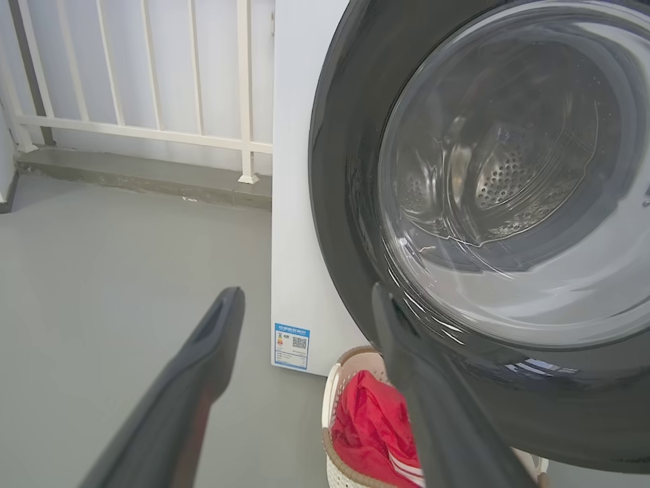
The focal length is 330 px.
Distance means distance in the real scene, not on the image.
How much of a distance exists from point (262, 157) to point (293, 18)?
81.4cm

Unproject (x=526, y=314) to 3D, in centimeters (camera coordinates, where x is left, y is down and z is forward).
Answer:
(-29.3, 10.2, 49.3)

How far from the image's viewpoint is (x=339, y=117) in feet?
1.24

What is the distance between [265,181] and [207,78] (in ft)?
1.25

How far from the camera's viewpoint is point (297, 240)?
1.625ft

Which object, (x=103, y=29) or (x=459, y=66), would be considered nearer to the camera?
(x=459, y=66)

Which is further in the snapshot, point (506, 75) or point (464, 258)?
point (464, 258)

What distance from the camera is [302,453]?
50.8 cm

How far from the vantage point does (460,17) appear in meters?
0.32

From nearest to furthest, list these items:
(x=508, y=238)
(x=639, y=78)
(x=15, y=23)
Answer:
(x=639, y=78)
(x=508, y=238)
(x=15, y=23)

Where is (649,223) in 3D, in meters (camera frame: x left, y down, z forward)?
(-0.406, -0.026, 0.410)

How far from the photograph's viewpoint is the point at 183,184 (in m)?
1.13

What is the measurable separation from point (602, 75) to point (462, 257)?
0.26 meters

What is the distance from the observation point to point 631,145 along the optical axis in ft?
1.25

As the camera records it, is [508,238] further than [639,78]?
Yes

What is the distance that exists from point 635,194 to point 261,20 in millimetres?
965

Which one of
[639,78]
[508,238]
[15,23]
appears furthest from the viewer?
[15,23]

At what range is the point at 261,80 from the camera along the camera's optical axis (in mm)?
1022

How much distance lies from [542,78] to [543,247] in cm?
22.1

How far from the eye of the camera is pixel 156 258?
841 millimetres

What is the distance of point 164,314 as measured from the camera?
69.1 centimetres

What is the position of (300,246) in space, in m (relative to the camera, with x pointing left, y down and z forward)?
(0.037, 0.004, 0.498)

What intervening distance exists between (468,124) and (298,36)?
22.6 centimetres
